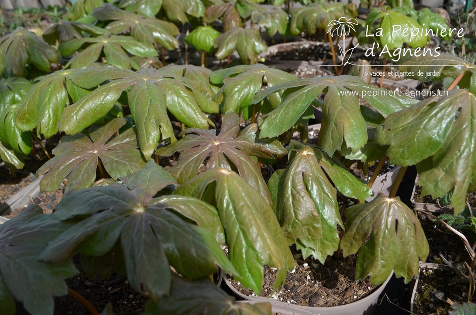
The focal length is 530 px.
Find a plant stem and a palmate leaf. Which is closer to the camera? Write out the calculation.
Plant stem: at (333, 54), depth ≈ 93.9 cm
Palmate leaf: at (143, 231), depth ≈ 43.5 cm
Compare the depths: 43.5 < 93.9
Closer: palmate leaf
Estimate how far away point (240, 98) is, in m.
0.605
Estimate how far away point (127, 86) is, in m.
0.572
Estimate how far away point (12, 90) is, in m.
0.699
